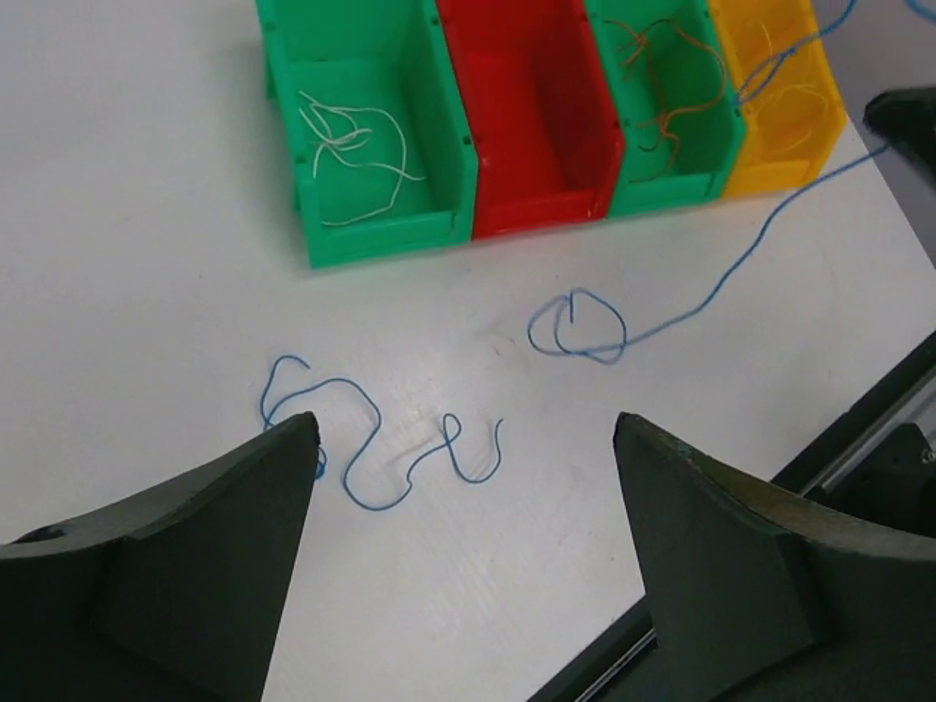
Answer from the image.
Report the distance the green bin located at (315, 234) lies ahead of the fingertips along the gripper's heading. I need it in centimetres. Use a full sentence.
Along the gripper's pointing direction, the green bin located at (315, 234) lies ahead of the fingertips by 22.1 centimetres.
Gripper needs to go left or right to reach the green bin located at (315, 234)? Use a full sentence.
From the hand's current position, the green bin located at (315, 234) is to the left.
